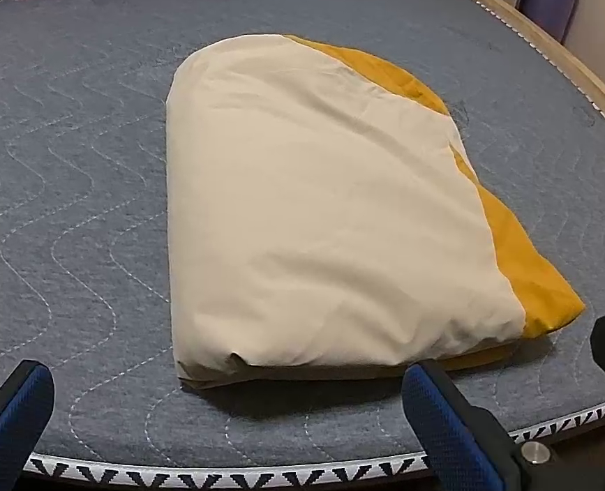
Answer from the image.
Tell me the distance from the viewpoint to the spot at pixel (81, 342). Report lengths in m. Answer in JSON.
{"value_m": 0.272}
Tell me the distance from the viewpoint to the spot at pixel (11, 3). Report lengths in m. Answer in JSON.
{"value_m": 0.709}
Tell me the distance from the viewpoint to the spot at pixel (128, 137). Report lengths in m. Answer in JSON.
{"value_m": 0.433}
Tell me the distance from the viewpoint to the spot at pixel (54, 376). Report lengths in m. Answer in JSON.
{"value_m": 0.249}
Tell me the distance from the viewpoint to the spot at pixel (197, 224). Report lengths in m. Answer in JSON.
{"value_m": 0.269}
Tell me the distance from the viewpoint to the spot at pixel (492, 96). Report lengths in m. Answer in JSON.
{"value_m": 0.682}
